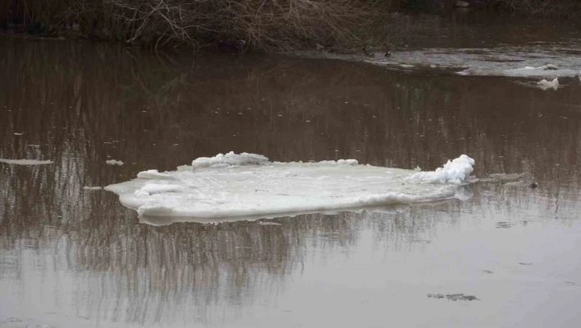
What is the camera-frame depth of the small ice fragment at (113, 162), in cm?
1612.9
